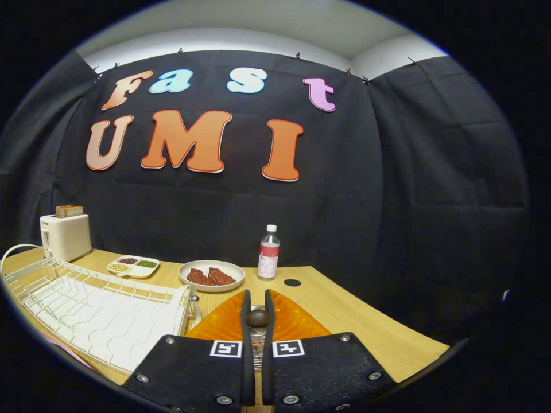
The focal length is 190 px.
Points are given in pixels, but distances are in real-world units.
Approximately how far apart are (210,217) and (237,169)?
0.24m

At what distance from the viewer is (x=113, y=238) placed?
0.56 m

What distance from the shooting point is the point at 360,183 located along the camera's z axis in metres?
0.82

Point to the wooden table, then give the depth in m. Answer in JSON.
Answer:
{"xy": [365, 327], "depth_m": 0.260}

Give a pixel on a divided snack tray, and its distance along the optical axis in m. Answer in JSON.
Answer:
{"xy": [133, 266], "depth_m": 0.408}

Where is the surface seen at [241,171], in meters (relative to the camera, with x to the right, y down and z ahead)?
(-0.130, -0.158, 0.707)

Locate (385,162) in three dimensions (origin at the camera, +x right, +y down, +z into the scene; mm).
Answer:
(566, -258, 818)

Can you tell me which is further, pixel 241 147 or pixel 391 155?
pixel 391 155

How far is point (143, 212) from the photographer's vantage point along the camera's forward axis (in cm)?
60.4

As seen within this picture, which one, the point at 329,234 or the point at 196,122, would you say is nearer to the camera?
the point at 196,122

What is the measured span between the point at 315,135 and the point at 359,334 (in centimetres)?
83.9

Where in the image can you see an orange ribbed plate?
[222, 324]

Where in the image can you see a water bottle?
[268, 252]

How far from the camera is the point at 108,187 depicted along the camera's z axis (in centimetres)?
55.4

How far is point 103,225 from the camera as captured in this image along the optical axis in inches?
21.48

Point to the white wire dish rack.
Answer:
(90, 310)

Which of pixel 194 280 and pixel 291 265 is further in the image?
pixel 291 265

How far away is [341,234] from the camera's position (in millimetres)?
797

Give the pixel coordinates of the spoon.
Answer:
(257,317)

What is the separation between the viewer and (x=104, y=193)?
54.8cm

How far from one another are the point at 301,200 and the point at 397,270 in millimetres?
604

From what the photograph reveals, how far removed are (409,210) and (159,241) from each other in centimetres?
108.4

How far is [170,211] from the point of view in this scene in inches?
24.97
